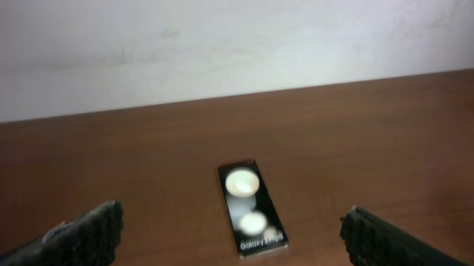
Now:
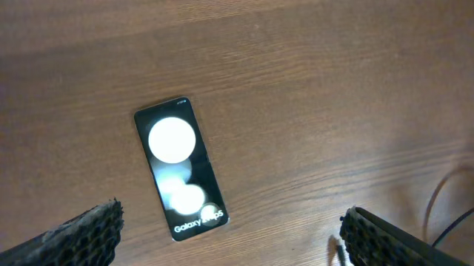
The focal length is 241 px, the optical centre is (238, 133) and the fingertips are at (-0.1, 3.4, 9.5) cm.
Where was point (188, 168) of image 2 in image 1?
[253, 201]
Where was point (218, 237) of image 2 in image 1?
[280, 261]
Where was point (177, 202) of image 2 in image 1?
[243, 224]
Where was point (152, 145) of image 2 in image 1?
[228, 185]
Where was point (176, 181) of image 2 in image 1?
[244, 209]
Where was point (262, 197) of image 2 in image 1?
[317, 230]
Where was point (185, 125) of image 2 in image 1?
[252, 174]
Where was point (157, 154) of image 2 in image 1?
[230, 191]
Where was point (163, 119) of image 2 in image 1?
[236, 170]
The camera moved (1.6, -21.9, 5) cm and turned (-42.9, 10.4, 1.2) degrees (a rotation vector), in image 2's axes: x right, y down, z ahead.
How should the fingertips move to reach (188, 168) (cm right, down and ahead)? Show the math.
Same point in image 1: (253, 201)
Lens distortion: small
Corrected for the turn = (253, 201) rotated by (42.9, -10.4, -1.2) degrees = (206, 9)
Parallax in y = 9 - 168 = -159 px
Pixels from centre = 9 - 133 = -124 px
Depth = (focal length × move down - pixels from centre × move ahead) / parallax = (241 × (-21.9) - (-124) × 5) / (-159) = (-5277.9 - (-620)) / (-159) = -4657.9 / (-159) = 29.3 cm
Right of the camera = (x - centre x) × depth / focal length = (188 - 238) × 29.3 / 241 = -6.1 cm
Down from the camera = (y - centre y) × depth / focal length = (168 - 133) × 29.3 / 241 = 4.3 cm
From the fingertips = (right, down, depth) - fingertips = (-6.1, 4.3, 29.3) - (-0.1, 3.4, 9.5) = (-6.0, 0.9, 19.8) cm
Between the fingers? no
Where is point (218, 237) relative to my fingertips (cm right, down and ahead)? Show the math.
Same point in image 1: (280, 261)
Lens distortion: small
Corrected for the turn = (280, 261) rotated by (42.9, -10.4, -1.2) degrees = (233, 68)
Parallax in y = 68 - 237 = -169 px
Pixels from centre = 68 - 133 = -65 px
Depth = (focal length × move down - pixels from centre × move ahead) / parallax = (241 × (-21.9) - (-65) × 5) / (-169) = (-5277.9 - (-325)) / (-169) = -4952.9 / (-169) = 29.3 cm
Right of the camera = (x - centre x) × depth / focal length = (218 - 238) × 29.3 / 241 = -2.4 cm
Down from the camera = (y - centre y) × depth / focal length = (237 - 133) × 29.3 / 241 = 12.6 cm
From the fingertips = (right, down, depth) - fingertips = (-2.4, 12.6, 29.3) - (-0.1, 3.4, 9.5) = (-2.3, 9.2, 19.8) cm
Between the fingers? no
